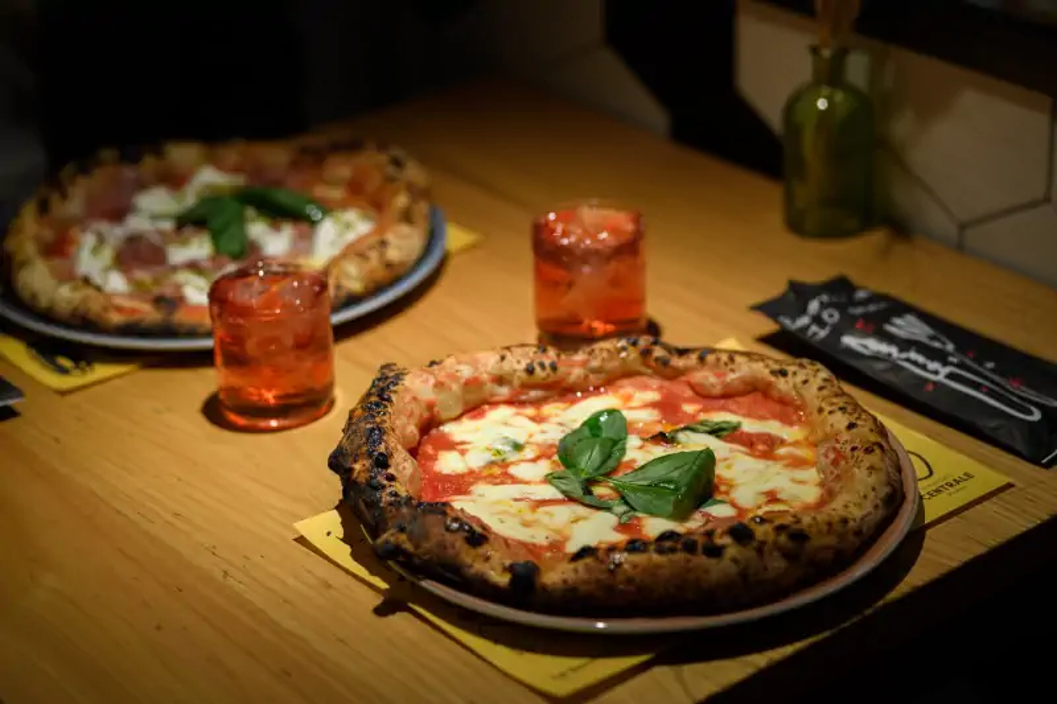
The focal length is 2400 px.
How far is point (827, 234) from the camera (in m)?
1.70
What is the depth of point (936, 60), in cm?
164.0
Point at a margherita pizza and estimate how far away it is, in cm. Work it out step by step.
Position in the image: (620, 473)
Endpoints: (330, 465), (901, 485)
Span in pixels = √((901 − 330)² + (485 − 465)²) = 571 px
Actual span ≈ 30.6 cm
Distance = focal length × actual span / span in pixels = 2400 × 30.6 / 571 = 128.6 cm
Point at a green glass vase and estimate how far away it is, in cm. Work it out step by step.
Position in the image: (829, 152)
Endpoints: (827, 237), (829, 49)
Span in pixels = √((829 − 827)² + (237 − 49)²) = 188 px
Actual span ≈ 13.0 cm
Distance = focal length × actual span / span in pixels = 2400 × 13.0 / 188 = 166.0 cm
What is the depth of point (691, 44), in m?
1.88
